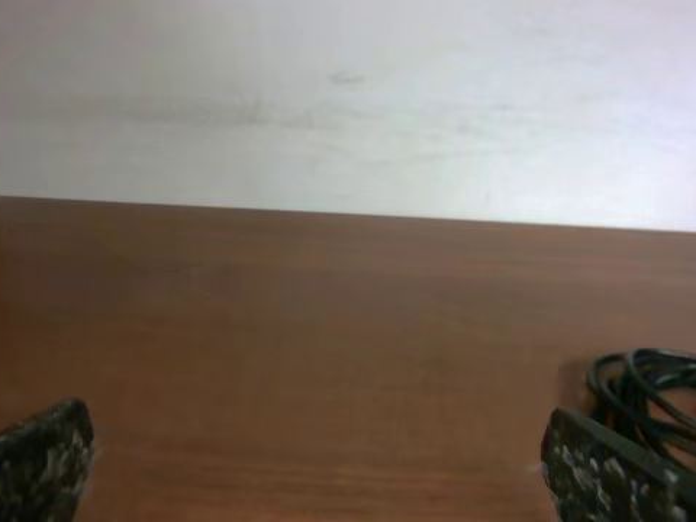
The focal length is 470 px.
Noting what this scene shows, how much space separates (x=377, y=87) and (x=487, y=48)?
12.9 centimetres

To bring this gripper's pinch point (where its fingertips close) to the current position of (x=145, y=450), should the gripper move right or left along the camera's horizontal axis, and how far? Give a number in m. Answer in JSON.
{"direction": "left", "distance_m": 0.126}

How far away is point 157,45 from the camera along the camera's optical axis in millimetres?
557

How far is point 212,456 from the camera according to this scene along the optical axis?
0.295 meters

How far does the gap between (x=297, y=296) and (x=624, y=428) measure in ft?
0.928

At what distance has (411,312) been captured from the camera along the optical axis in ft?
1.444

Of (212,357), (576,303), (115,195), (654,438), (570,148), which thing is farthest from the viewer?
(115,195)

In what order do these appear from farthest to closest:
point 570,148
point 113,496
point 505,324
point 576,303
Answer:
1. point 570,148
2. point 576,303
3. point 505,324
4. point 113,496

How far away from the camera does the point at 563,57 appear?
53.0 cm

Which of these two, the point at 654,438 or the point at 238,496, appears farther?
the point at 654,438

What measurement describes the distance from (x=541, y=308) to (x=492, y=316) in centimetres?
5.3

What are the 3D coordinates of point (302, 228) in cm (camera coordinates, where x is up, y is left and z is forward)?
(4.1, 5.8, 59.4)

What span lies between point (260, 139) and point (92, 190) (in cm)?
26.6

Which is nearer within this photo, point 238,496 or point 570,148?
point 238,496

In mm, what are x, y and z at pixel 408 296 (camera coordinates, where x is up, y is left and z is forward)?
(-35, -58, 465)

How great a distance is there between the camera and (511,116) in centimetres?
56.5

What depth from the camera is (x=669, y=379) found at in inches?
13.76

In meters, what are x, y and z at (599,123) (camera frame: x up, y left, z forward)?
(0.160, -0.294, 0.561)

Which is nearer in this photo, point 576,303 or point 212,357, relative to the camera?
point 212,357

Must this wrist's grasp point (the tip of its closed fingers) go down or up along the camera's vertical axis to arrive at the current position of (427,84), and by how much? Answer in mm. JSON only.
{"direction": "up", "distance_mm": 240}

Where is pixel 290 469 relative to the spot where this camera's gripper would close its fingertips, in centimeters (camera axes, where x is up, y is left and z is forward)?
(-9.5, 3.0, 19.5)

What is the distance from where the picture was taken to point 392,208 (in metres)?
0.633

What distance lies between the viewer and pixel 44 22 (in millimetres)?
552

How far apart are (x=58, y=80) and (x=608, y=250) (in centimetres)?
71.2

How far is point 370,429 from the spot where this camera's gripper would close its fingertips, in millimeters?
238

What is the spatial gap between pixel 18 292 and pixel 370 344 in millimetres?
354

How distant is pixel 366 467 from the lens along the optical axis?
293 millimetres
